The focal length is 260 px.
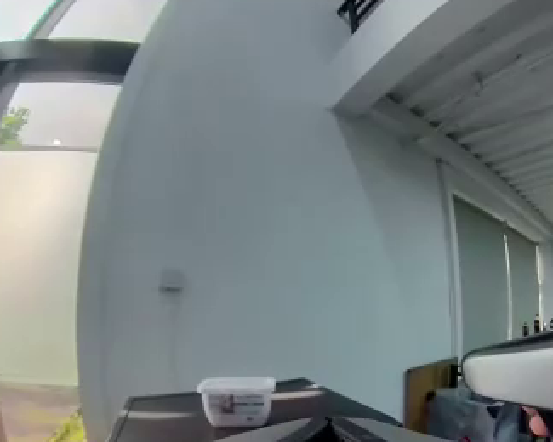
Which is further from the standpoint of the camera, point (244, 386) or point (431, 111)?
point (431, 111)

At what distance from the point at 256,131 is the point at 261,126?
0.05 metres

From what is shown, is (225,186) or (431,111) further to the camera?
(431,111)

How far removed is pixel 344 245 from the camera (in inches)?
54.46

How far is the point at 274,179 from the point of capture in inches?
53.10

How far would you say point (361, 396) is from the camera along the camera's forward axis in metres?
1.14

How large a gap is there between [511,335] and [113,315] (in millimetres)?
3808

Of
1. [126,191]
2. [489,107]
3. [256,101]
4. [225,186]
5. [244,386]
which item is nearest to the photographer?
[244,386]

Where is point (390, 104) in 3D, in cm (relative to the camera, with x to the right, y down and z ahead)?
(79.6, -90.3, 179.5)

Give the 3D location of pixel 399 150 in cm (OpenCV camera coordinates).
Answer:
(88.8, -56.8, 182.7)

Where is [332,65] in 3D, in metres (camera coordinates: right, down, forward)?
(0.345, -1.102, 1.732)

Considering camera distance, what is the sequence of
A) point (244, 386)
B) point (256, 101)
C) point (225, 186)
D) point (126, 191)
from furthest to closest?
1. point (256, 101)
2. point (225, 186)
3. point (126, 191)
4. point (244, 386)

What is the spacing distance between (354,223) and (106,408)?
151.1cm

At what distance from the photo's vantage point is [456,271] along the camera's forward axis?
67.62 inches

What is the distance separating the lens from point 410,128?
5.955ft

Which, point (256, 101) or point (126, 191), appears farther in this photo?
point (256, 101)

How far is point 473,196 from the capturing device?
220.0cm

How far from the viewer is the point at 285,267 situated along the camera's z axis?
1.22 metres

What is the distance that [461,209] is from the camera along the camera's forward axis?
7.139 ft

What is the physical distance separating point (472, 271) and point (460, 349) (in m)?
0.86

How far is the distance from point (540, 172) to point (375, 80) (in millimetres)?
2418

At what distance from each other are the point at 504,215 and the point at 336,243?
2.72 m

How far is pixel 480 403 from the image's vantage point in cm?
92.1
